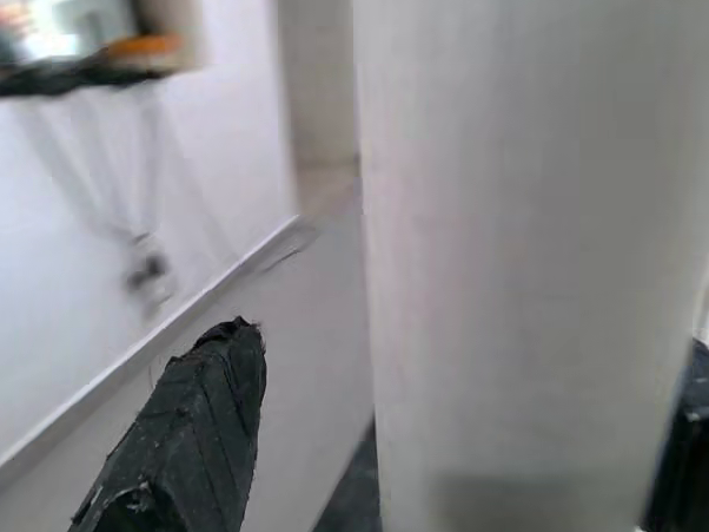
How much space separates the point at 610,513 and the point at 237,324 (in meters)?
0.071

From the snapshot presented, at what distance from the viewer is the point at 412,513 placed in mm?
68

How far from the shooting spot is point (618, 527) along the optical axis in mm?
62

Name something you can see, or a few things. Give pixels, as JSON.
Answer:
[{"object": "white leg", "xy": [530, 260]}]

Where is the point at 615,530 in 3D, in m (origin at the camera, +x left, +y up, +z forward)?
(-0.033, -0.034, 0.061)

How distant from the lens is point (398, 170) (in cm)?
5.2

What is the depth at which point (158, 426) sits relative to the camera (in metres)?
0.068

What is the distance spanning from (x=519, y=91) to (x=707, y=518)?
2.70 inches

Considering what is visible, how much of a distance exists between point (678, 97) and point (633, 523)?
0.172 feet

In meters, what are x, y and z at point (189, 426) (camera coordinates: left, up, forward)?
(0.024, -0.023, 0.069)

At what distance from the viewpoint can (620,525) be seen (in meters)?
0.061

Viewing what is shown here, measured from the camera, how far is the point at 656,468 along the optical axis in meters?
0.060

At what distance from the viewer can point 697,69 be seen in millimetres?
43

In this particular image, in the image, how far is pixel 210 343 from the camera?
0.090m
